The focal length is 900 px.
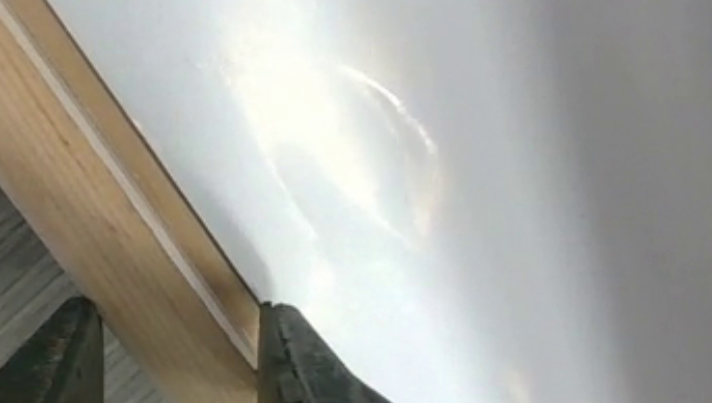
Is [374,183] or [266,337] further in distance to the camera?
[374,183]

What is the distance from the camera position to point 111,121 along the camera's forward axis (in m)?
0.135

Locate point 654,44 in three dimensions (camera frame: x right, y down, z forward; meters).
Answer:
(0.050, -0.027, 0.166)

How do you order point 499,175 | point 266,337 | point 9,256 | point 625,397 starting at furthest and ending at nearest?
1. point 625,397
2. point 499,175
3. point 9,256
4. point 266,337

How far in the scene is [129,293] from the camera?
143mm

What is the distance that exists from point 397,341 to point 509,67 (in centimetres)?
5.4

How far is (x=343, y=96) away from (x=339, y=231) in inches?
0.98

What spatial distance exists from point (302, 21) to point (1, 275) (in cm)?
6.7

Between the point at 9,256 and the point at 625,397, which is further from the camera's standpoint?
the point at 625,397

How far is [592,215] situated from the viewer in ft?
0.576

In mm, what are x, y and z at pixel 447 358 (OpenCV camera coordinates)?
(17, 30, 179)

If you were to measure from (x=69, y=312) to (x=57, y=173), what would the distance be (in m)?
0.021

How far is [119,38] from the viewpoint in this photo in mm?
137

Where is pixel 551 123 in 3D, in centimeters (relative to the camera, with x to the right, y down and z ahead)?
(3.3, -1.4, 16.6)

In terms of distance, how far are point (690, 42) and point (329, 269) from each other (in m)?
0.073

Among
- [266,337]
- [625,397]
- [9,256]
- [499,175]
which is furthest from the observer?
[625,397]

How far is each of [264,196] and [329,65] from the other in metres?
0.025

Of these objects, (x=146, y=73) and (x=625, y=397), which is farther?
(x=625, y=397)

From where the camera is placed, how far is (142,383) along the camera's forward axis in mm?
163

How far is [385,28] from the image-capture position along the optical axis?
0.150 metres

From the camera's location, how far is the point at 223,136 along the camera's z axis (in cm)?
14.9

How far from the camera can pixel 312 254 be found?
163mm

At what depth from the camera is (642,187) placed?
176 millimetres
